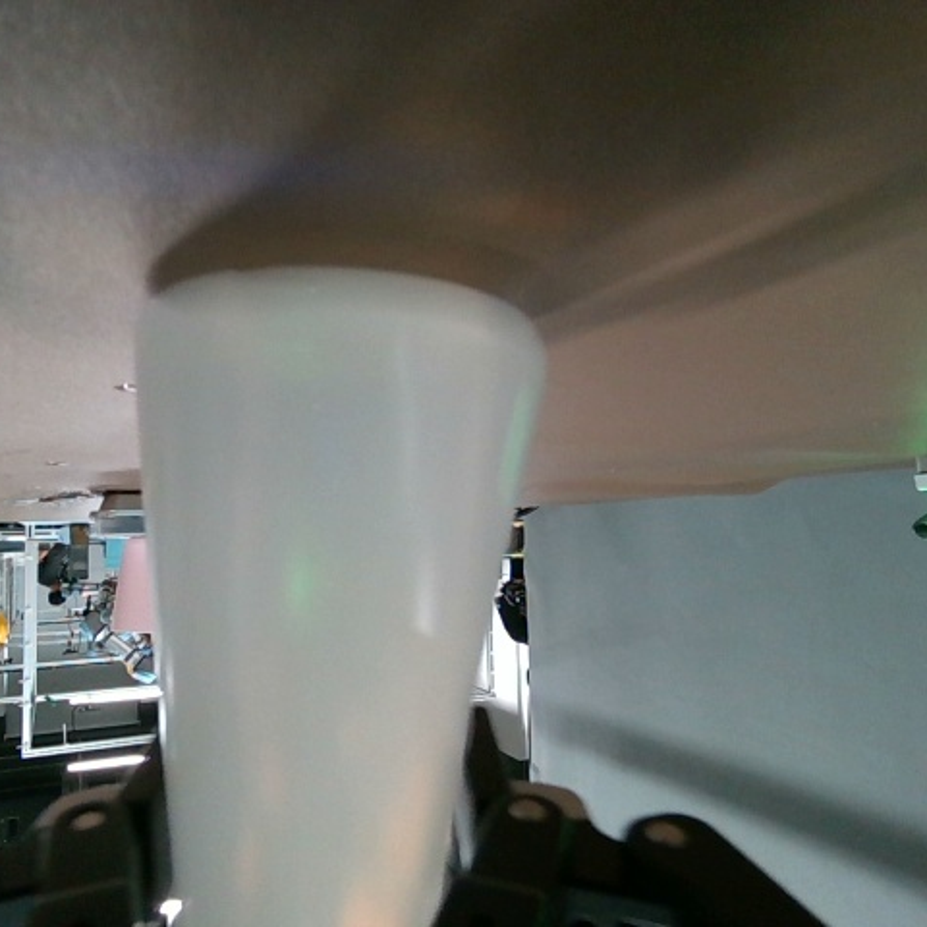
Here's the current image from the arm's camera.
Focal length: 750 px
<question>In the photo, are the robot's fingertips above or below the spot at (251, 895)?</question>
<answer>above</answer>
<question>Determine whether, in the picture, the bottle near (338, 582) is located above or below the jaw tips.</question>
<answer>above</answer>
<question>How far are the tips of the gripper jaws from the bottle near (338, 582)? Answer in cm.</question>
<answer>7.1</answer>
